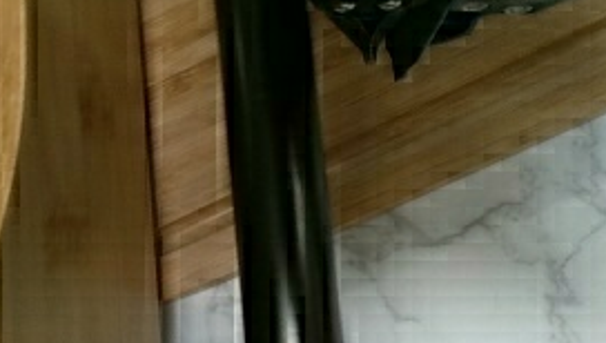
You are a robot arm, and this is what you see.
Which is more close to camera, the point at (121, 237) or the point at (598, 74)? The point at (121, 237).
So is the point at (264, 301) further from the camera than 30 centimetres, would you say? No.
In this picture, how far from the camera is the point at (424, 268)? 22.9 centimetres.
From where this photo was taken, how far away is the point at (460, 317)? 22.6 centimetres.
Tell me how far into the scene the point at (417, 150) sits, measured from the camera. 22.0 centimetres.
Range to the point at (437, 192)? 23.0 centimetres.
